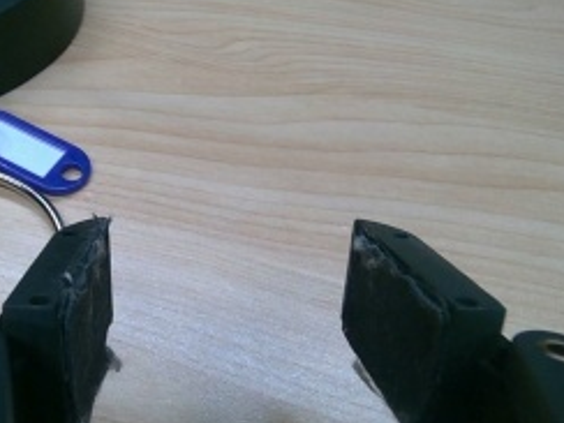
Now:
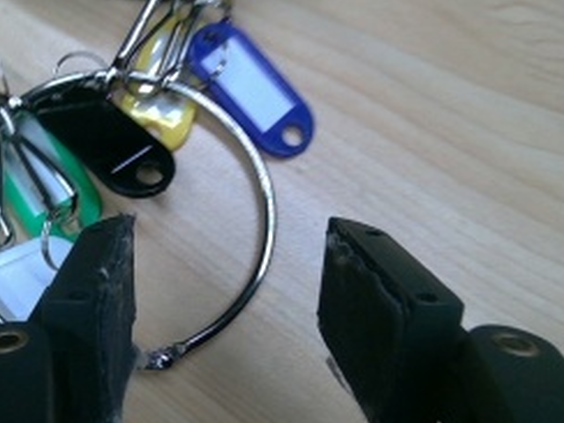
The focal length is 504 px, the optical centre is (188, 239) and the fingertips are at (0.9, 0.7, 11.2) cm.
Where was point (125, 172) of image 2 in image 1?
out of view
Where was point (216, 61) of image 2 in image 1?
out of view
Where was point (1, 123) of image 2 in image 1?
out of view
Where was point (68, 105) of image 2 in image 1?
out of view
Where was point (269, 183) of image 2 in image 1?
[56, 216]
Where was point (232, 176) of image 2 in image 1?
[23, 222]
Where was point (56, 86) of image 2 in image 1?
out of view
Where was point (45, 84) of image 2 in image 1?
out of view
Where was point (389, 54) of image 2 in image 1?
[143, 97]
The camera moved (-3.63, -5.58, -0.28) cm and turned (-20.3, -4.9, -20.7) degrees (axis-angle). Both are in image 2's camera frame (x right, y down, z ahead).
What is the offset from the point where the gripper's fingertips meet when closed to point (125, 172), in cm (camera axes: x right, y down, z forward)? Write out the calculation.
Match in image 1: out of view, so can't triangulate
Estimated depth ≈ 13.4 cm
Right of the camera = (x - centre x) · depth / focal length = (125 - 188) · 13.4 / 504 = -1.7 cm
Down from the camera = (y - centre y) · depth / focal length = (172 - 239) · 13.4 / 504 = -1.8 cm
From the fingertips = (right, down, depth) - fingertips = (-1.7, -1.8, 13.4) - (0.9, 0.7, 11.2) = (-2.6, -2.5, 2.2) cm
Would closing now pinch that exact spot? no
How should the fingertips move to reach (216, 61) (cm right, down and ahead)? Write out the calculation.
Match in image 1: out of view, so can't triangulate
Estimated depth ≈ 15.0 cm
Right of the camera = (x - centre x) · depth / focal length = (216 - 188) · 15.0 / 504 = 0.8 cm
Down from the camera = (y - centre y) · depth / focal length = (61 - 239) · 15.0 / 504 = -5.3 cm
From the fingertips = (right, down, depth) - fingertips = (0.8, -5.3, 15.0) - (0.9, 0.7, 11.2) = (-0.1, -6.0, 3.8) cm
Would closing now pinch that exact spot? no
